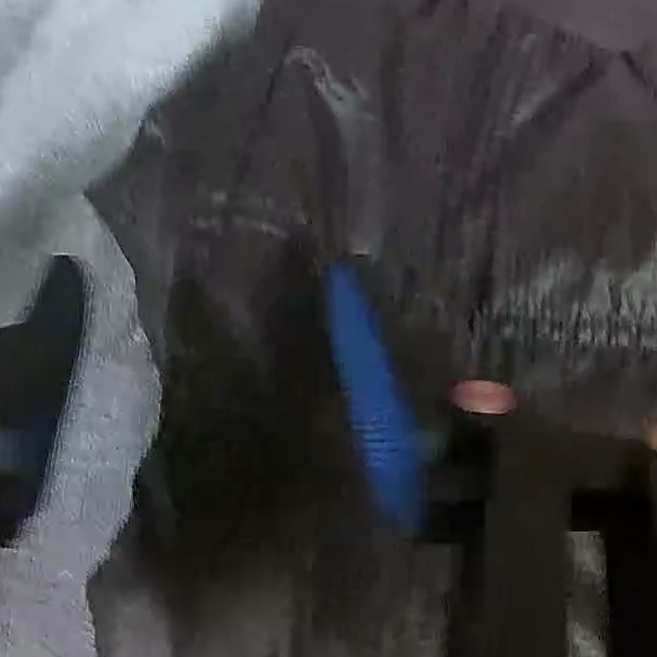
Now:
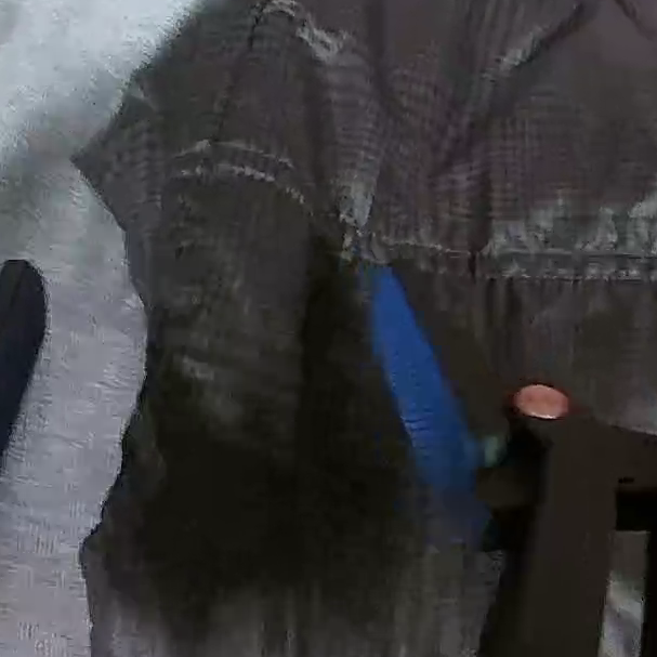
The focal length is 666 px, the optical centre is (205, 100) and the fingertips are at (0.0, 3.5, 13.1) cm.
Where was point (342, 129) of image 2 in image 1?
[354, 186]
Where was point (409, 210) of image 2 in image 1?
[414, 267]
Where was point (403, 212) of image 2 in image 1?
[408, 269]
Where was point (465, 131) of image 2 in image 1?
[474, 190]
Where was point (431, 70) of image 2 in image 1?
[444, 125]
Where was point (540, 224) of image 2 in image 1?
[539, 287]
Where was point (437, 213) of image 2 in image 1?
[441, 271]
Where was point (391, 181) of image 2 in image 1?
[398, 239]
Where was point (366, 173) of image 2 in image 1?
[375, 232]
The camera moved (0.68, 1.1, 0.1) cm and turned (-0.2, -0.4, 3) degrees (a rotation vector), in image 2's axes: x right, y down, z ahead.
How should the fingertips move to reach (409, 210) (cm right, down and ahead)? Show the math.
Same point in image 1: (414, 267)
Lens distortion: too large to triangulate
Depth by eye ≈ 15.5 cm
Right of the camera ≈ 5.0 cm
Down from the camera ≈ 2.7 cm
Offset = (right, down, depth) − fingertips = (5.0, 2.7, 15.5) − (0.0, 3.5, 13.1) = (5.0, -0.8, 2.4) cm
Between the fingers? no
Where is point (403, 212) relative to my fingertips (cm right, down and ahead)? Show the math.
Same point in image 1: (408, 269)
Lens distortion: large, but it mostly cancels out here
Corrected for the turn = (408, 269) rotated by (0.2, 0.4, -3) degrees = (421, 256)
Disparity in y = 256 − 212 = 44 px
Pixels from centre = 256 − 100 = 156 px
Depth = (focal length × move down − pixels from centre × move ahead) / disparity = (666 × 1.1 − 156 × 0.1) / 44 = (732.6 − 15.6) / 44 = 717 / 44 = 16.3 cm
Right of the camera ≈ 5.0 cm
Down from the camera ≈ 2.9 cm
Offset = (right, down, depth) − fingertips = (5.0, 2.9, 16.3) − (0.0, 3.5, 13.1) = (5.0, -0.6, 3.2) cm
Between the fingers? no
